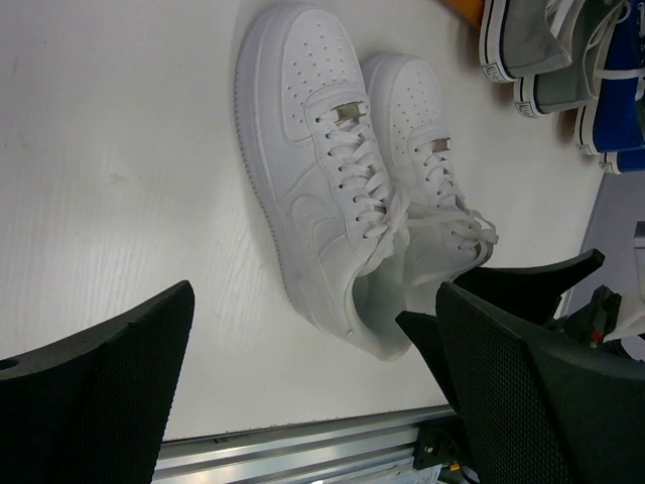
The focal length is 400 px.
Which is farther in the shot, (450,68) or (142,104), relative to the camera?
(450,68)

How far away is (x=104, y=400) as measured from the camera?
8.7cm

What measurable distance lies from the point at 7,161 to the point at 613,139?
0.641 meters

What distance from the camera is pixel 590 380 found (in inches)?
2.57

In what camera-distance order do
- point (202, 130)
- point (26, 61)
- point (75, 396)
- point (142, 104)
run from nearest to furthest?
point (75, 396) < point (26, 61) < point (142, 104) < point (202, 130)

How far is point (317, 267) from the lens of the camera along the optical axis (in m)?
0.308

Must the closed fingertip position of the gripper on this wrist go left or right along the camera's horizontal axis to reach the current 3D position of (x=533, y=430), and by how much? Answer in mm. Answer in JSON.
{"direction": "right", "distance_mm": 48}

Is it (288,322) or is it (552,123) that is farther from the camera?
(552,123)

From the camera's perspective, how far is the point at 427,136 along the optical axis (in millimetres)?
347

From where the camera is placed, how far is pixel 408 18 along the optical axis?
1.260ft

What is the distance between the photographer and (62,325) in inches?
11.16

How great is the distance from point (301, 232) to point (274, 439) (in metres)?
0.236

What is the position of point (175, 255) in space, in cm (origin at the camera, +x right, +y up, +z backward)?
(-11.8, -0.9, -31.6)

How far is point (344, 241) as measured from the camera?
0.295 meters

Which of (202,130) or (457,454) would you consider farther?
(457,454)

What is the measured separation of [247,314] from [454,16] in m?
0.371

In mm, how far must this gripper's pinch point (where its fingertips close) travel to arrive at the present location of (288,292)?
223

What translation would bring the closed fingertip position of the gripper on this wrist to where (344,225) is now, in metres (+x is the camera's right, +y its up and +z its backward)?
(0.019, 0.032, -0.145)

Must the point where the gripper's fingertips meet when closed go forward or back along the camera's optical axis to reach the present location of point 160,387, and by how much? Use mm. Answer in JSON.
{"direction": "back", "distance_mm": 32}

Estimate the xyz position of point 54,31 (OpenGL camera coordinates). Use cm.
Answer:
(-16.9, 13.3, -24.6)

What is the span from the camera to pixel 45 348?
0.272 feet

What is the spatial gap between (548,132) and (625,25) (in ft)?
0.484

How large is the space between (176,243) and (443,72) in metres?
0.326

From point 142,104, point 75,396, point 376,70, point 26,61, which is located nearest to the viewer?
point 75,396

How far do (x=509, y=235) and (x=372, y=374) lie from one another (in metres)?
0.277

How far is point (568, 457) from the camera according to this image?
0.073 meters

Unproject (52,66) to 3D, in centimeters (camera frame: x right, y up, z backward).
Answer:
(-17.2, 11.3, -24.9)
